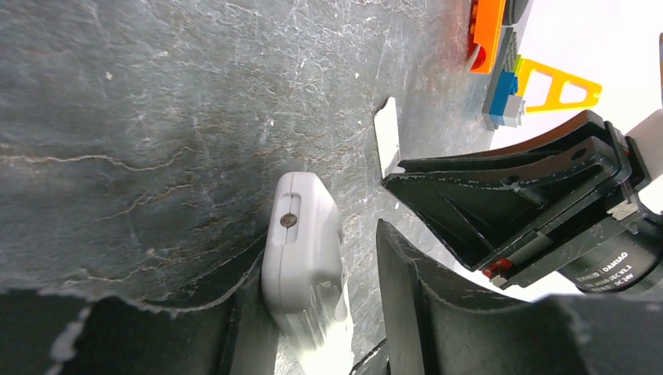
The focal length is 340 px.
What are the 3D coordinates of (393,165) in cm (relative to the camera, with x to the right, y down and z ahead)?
(4.1, -1.6, 24.5)

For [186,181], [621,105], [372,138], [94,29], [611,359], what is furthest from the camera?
[621,105]

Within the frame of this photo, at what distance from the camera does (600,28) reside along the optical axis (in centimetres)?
64.1

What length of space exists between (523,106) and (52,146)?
0.536 meters

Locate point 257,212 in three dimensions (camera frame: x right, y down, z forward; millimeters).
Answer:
(-32, 10, 135)

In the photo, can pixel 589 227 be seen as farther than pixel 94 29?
Yes

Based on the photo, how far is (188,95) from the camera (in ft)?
0.316

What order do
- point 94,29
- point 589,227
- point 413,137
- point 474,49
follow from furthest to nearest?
point 474,49 > point 413,137 > point 589,227 > point 94,29

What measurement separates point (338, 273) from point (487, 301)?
0.057 metres

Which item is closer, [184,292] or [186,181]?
[184,292]

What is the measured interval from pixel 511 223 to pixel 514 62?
1.545 ft

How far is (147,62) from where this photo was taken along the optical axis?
8.4 cm

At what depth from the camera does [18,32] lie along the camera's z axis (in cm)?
6.3

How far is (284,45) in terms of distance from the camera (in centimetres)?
12.3

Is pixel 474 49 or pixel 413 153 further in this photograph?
pixel 474 49

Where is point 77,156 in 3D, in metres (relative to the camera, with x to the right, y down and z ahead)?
(-0.060, -0.007, 0.077)

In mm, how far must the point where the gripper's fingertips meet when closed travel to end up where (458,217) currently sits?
101

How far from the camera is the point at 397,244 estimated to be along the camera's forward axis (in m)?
0.114

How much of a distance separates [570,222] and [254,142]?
0.164 metres

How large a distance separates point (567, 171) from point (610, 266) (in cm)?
6.1

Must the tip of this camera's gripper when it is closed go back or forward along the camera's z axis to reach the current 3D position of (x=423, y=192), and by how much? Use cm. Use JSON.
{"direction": "forward", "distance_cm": 7.0}

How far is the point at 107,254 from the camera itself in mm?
89

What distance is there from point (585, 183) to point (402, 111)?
117 mm

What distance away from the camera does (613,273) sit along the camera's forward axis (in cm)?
17.5

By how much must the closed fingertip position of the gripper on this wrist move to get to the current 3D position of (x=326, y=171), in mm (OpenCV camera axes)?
(-3, -28, 22)

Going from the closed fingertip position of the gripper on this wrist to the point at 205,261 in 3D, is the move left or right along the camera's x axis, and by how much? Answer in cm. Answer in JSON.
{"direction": "left", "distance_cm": 4.4}

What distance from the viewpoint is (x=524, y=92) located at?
0.571 meters
